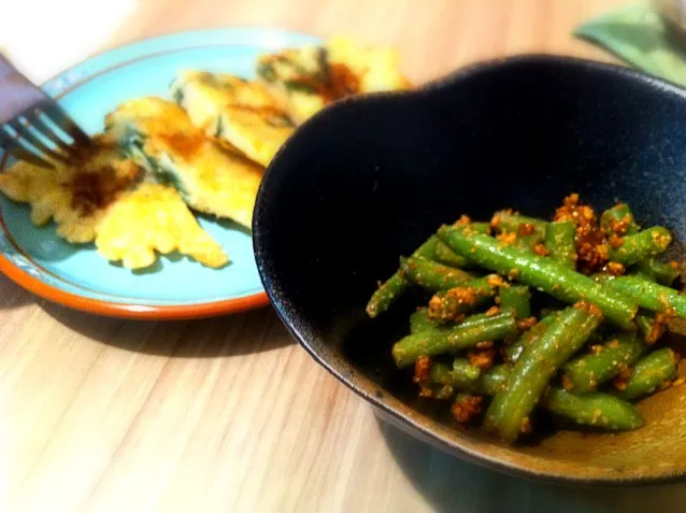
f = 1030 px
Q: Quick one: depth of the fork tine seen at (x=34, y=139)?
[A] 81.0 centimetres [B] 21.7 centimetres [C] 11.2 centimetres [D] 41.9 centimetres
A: [D] 41.9 centimetres
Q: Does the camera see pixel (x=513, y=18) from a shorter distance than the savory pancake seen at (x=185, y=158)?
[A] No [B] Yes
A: [A] No
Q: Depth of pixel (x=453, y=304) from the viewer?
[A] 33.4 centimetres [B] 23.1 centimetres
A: [A] 33.4 centimetres
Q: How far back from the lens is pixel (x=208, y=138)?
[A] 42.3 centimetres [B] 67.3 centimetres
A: [A] 42.3 centimetres
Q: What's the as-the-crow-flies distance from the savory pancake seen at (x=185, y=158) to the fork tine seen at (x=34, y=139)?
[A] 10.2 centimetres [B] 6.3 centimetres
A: [B] 6.3 centimetres
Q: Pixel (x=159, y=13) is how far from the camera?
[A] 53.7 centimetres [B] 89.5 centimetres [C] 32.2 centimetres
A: [A] 53.7 centimetres
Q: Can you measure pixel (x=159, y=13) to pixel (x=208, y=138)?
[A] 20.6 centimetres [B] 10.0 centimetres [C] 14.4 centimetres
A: [C] 14.4 centimetres
